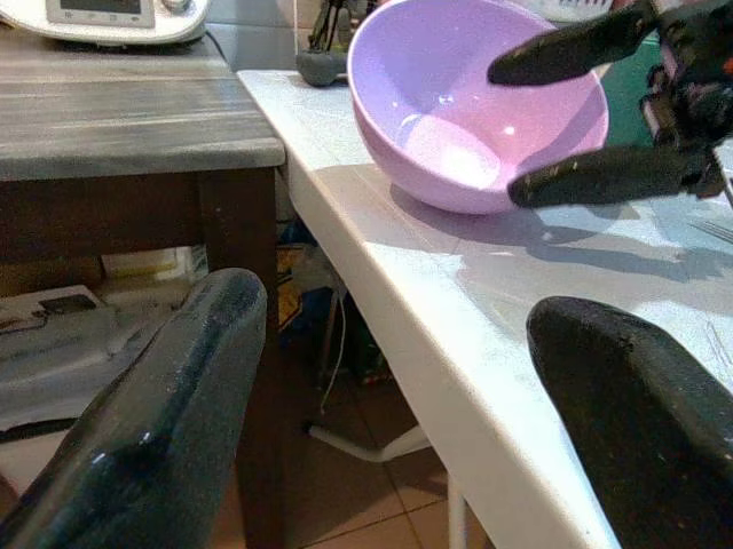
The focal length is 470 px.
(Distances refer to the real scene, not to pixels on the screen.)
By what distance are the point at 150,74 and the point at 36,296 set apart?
20.71 inches

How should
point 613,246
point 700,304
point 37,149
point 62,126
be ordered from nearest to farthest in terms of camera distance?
point 700,304 → point 613,246 → point 37,149 → point 62,126

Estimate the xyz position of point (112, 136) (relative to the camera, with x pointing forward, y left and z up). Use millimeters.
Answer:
(348, 195, 104)

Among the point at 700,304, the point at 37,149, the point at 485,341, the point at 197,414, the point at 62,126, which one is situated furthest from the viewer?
the point at 62,126

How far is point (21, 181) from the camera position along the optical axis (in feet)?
1.013

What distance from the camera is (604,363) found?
77mm

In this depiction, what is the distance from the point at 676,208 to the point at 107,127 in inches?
16.85

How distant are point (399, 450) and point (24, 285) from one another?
28.87 inches

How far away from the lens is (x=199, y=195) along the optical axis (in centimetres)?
36.5

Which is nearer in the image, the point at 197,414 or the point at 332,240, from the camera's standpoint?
the point at 197,414

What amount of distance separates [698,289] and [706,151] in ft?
0.254

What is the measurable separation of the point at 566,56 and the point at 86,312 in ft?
2.943

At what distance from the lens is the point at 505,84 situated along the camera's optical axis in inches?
9.92

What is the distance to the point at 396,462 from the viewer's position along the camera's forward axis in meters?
0.961

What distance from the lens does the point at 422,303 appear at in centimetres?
20.8

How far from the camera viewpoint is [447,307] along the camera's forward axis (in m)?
0.203

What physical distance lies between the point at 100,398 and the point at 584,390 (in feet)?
0.252

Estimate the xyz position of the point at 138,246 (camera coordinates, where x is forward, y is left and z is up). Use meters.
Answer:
(0.383, 0.193, 0.023)

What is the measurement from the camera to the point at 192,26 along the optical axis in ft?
2.106

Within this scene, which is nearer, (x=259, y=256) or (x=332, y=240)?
(x=332, y=240)

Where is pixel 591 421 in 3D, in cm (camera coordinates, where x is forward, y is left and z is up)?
(7.9, -3.8, -2.5)

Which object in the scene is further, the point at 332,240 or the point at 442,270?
the point at 332,240

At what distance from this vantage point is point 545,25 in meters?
0.275
